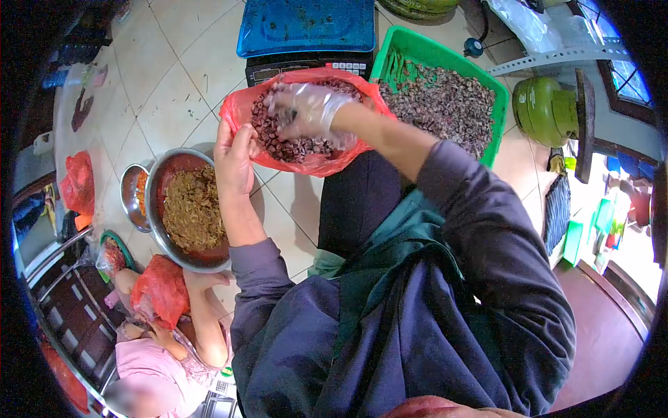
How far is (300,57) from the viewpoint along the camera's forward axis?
0.413 metres

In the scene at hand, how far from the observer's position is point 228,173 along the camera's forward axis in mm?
261

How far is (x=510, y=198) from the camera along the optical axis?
19.5 centimetres

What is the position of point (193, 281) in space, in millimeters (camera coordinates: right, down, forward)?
(-547, 245, 627)

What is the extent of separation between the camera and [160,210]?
1.693ft

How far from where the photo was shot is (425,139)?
9.50 inches

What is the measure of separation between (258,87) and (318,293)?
0.369 m

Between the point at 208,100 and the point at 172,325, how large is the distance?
2.784 feet

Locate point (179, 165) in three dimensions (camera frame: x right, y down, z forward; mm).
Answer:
(-474, -146, 486)

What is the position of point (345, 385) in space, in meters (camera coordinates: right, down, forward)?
(0.006, 0.194, 0.186)

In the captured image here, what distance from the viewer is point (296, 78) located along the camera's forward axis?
330 mm

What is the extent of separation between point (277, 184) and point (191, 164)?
10.51 inches

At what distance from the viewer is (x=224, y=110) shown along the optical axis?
250mm

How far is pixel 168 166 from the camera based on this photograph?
0.501 m

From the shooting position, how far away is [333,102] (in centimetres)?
26.7
